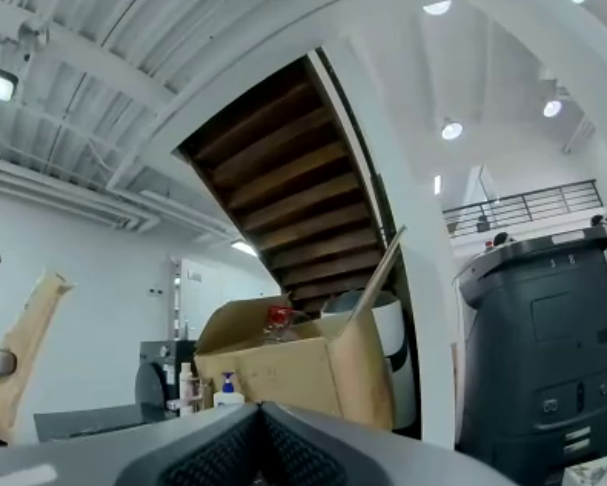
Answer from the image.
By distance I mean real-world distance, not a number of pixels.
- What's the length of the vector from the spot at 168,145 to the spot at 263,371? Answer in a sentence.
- The distance is about 6.0 ft.
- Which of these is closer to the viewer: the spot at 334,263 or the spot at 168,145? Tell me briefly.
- The spot at 168,145, it seems.
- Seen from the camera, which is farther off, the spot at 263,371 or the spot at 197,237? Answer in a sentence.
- It would be the spot at 197,237.
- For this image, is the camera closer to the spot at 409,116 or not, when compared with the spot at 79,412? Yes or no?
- no
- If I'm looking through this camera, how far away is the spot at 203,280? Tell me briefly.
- 10.2 ft, roughly.
